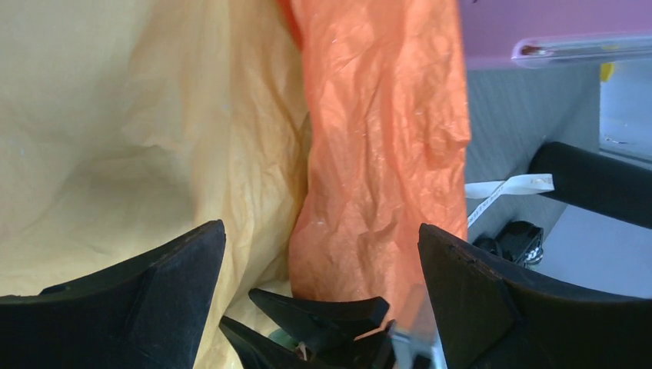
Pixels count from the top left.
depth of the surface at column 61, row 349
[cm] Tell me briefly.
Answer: The surface at column 61, row 349 appears at a camera distance of 5.9 cm.
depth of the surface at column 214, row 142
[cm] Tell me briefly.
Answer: The surface at column 214, row 142 appears at a camera distance of 21.9 cm.
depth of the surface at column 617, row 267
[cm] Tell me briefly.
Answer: The surface at column 617, row 267 appears at a camera distance of 74.3 cm.
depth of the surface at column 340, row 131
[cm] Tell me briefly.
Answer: The surface at column 340, row 131 appears at a camera distance of 24.4 cm.
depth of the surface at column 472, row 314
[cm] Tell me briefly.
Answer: The surface at column 472, row 314 appears at a camera distance of 9.4 cm.
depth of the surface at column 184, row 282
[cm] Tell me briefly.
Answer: The surface at column 184, row 282 appears at a camera distance of 10.7 cm.
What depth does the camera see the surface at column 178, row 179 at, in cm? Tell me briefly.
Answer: The surface at column 178, row 179 is at a depth of 21.3 cm.
